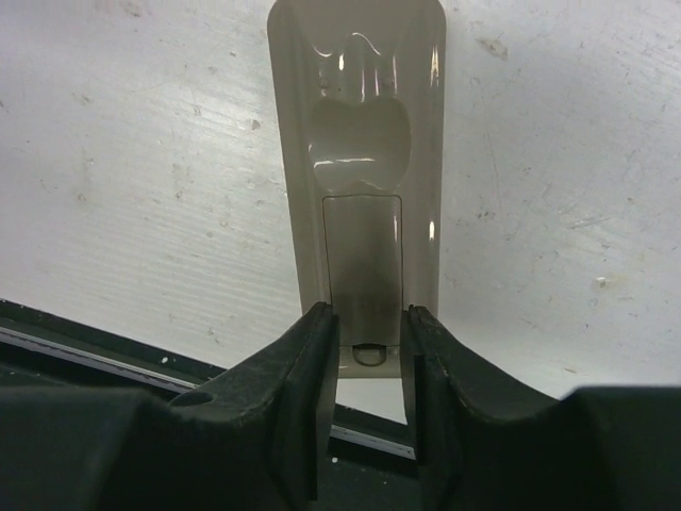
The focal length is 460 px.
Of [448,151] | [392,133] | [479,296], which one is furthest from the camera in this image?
[479,296]

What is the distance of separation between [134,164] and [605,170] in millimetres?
162

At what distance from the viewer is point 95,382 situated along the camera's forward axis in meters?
0.223

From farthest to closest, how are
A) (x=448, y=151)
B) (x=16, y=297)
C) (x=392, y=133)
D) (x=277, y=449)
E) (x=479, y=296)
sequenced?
1. (x=16, y=297)
2. (x=479, y=296)
3. (x=448, y=151)
4. (x=392, y=133)
5. (x=277, y=449)

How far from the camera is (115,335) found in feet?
0.675

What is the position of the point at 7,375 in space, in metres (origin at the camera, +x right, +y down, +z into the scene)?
(-0.151, 0.055, 0.222)

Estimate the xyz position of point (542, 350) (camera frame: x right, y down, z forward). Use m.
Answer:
(0.083, 0.039, 0.184)

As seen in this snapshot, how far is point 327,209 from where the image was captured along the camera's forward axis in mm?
140

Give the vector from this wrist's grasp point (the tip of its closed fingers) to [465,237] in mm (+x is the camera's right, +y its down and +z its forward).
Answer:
(36, -24, 16)

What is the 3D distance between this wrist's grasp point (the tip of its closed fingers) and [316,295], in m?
0.020

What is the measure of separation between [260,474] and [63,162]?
0.149 meters

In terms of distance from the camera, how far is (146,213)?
0.175 meters

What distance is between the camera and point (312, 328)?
0.392 ft

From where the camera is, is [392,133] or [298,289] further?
[298,289]

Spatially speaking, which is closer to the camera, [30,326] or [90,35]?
[90,35]

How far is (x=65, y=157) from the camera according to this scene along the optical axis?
168 millimetres

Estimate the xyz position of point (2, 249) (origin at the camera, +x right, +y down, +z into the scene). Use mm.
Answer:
(-131, -2, 189)

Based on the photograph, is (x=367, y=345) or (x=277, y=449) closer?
(x=277, y=449)

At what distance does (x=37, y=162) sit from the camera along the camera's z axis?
0.559ft

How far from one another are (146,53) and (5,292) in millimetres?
120

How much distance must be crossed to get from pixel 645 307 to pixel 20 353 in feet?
0.880

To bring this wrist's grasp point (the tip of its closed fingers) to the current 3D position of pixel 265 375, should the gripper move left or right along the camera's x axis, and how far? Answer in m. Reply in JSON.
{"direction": "left", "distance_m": 0.023}

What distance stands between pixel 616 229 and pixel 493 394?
116 millimetres

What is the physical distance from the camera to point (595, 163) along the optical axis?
5.81 inches

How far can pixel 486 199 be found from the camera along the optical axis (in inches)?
6.21

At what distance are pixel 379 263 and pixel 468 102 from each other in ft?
0.192

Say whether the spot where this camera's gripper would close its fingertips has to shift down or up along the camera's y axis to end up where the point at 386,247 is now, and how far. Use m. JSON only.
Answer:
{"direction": "up", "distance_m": 0.020}
